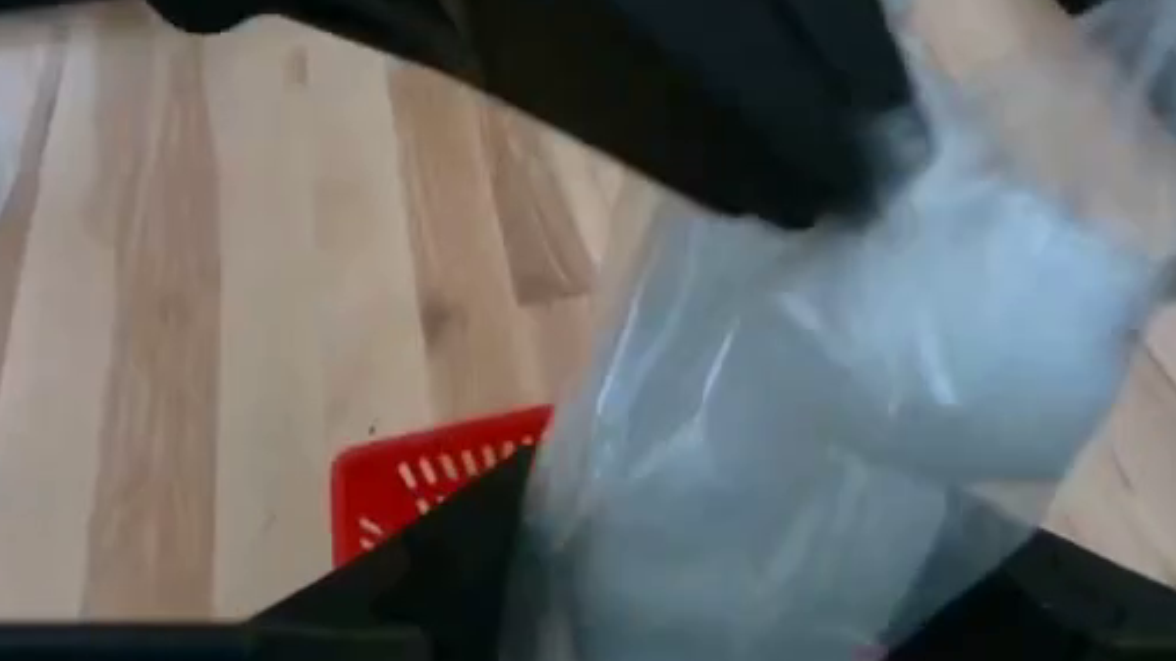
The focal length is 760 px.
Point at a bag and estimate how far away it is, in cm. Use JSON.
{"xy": [857, 376], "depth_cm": 5.6}
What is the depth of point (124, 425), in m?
0.308
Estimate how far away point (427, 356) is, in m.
0.326
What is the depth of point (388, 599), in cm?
6.2
